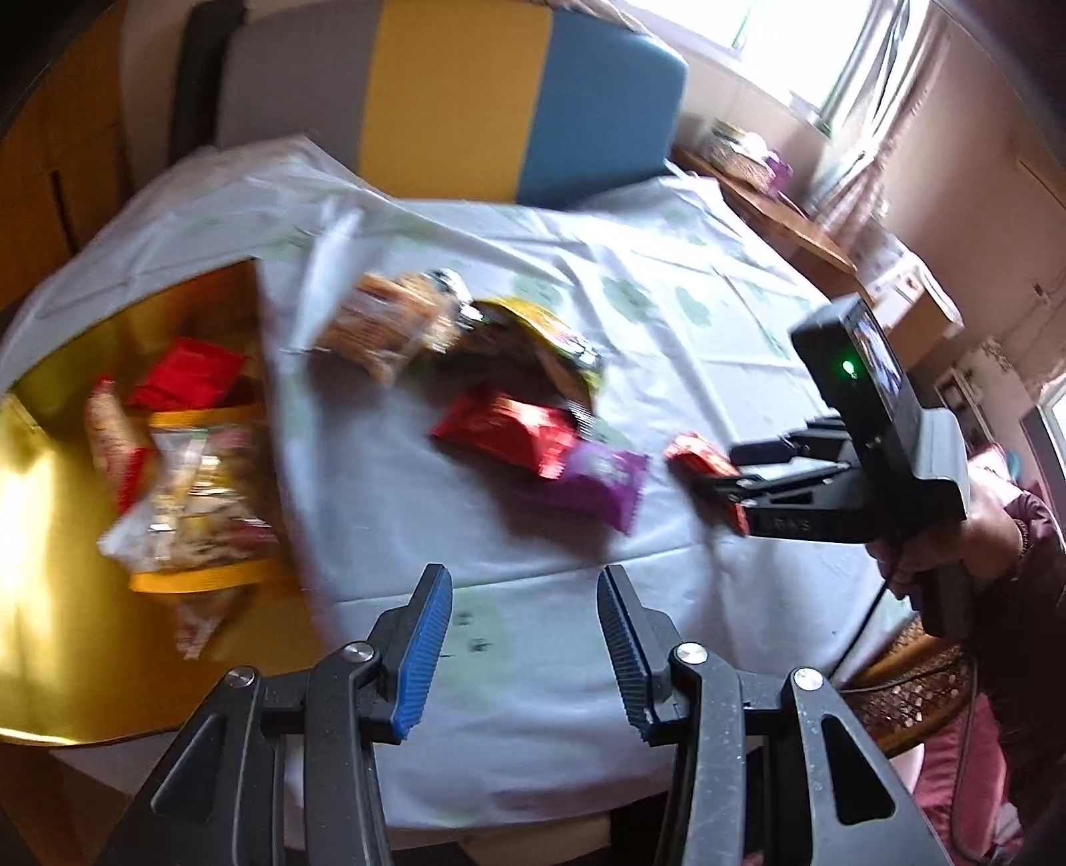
Which direction, left or right, would the red snack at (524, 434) need to go to end up on the other side of the red foil packet at (690, 449) as seen by the camera?

right

Which side of the red snack, right or left as the camera sees it, would you poke so that it slides farther from the red foil packet at (690, 449)?

right

